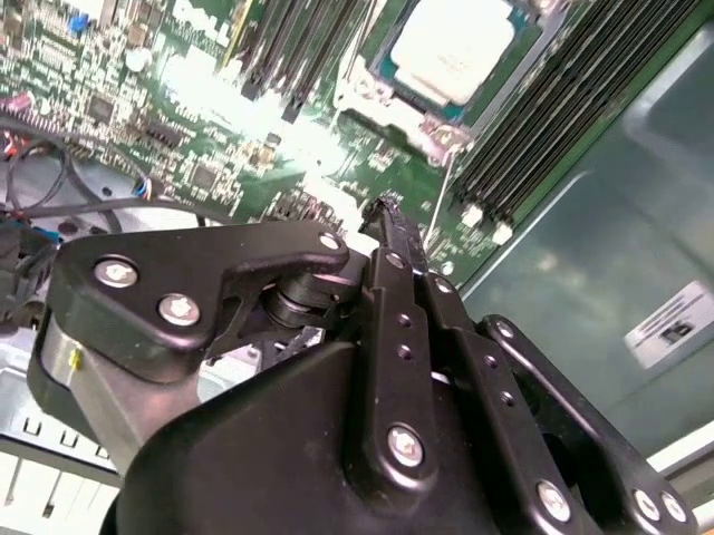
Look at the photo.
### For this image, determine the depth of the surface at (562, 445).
102 mm

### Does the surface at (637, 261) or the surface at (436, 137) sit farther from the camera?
the surface at (436, 137)

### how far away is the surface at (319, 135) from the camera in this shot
228 mm

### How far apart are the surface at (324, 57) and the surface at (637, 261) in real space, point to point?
161 mm

